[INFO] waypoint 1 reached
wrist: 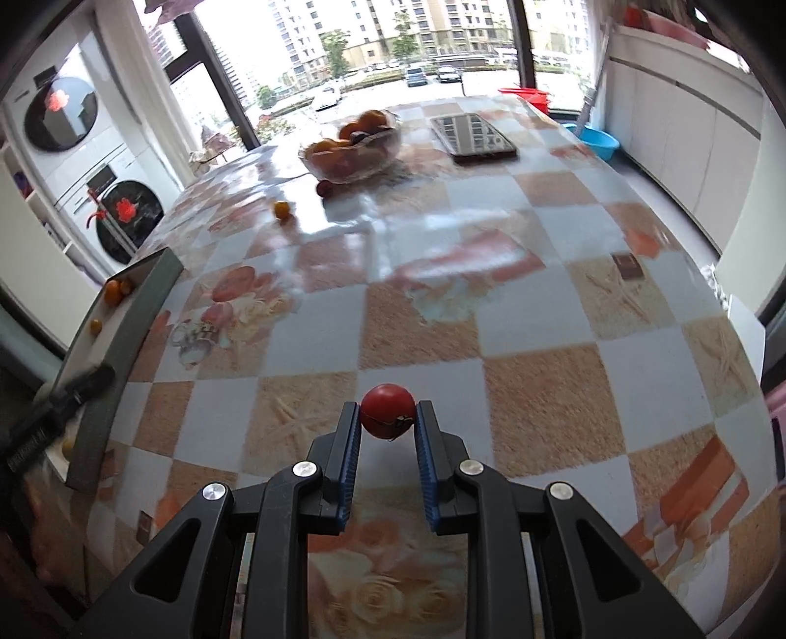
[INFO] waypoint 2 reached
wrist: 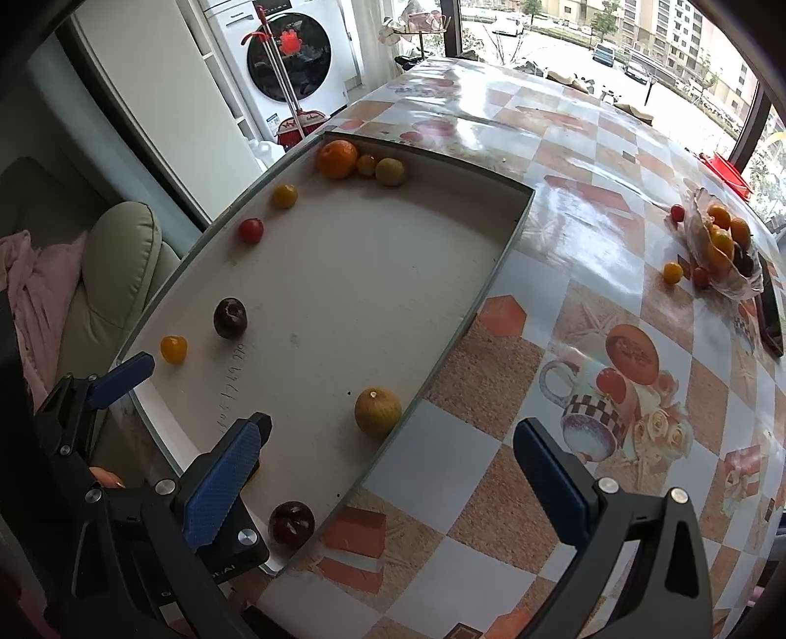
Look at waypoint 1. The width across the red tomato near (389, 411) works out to 0.9 in.
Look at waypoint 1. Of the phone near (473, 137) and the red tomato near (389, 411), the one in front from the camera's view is the red tomato.
